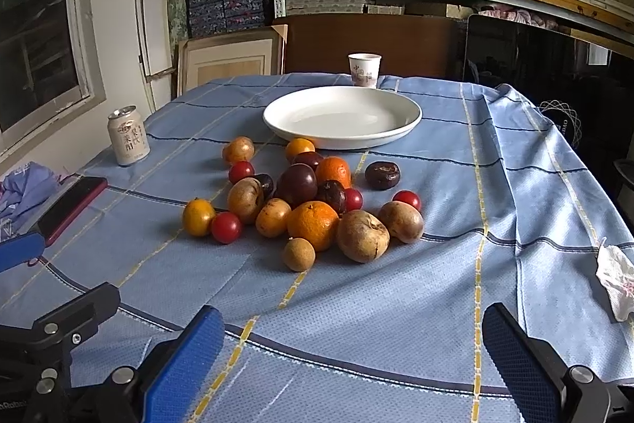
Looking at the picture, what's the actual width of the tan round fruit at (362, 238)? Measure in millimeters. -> 47 mm
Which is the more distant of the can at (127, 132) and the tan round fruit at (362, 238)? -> the can
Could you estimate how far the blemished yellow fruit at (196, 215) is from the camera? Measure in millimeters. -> 295 mm
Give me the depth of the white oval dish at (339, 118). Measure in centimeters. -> 55.0 cm
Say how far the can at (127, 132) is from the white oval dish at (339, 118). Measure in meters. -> 0.370 m
